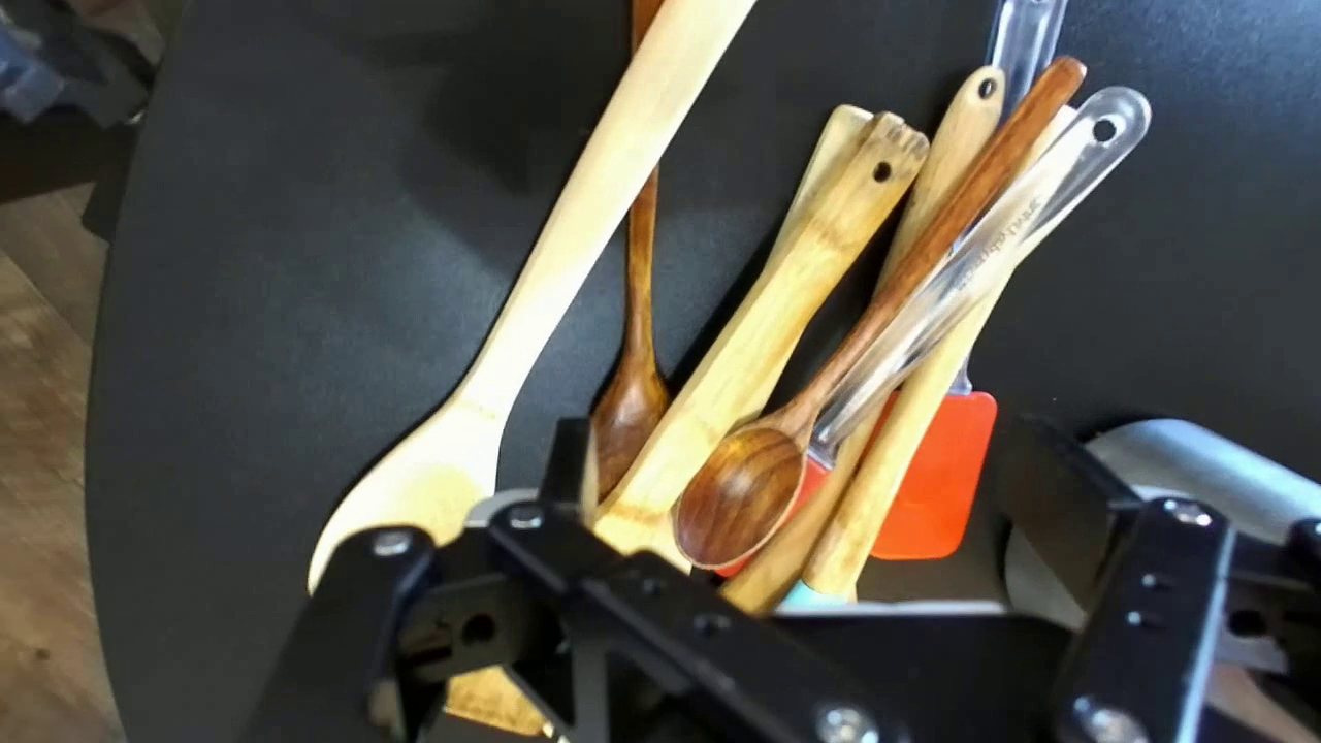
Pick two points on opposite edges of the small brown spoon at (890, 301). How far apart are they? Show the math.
Physical size ≈ 22.9 cm
Endpoints: (691, 559), (1077, 61)
Apparent size = sqrt((1077 - 691)^2 + (559 - 61)^2) = 630 px
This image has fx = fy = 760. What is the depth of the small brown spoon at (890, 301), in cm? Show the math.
Depth = focal length * physical size / apparent size = 760 * 22.9 / 630 = 27.6 cm
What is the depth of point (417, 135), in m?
0.259
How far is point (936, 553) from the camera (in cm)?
36.2
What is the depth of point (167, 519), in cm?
29.0
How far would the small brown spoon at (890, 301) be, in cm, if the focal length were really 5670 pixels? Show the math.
Depth = focal length * physical size / apparent size = 5670 * 22.9 / 630 = 206.1 cm
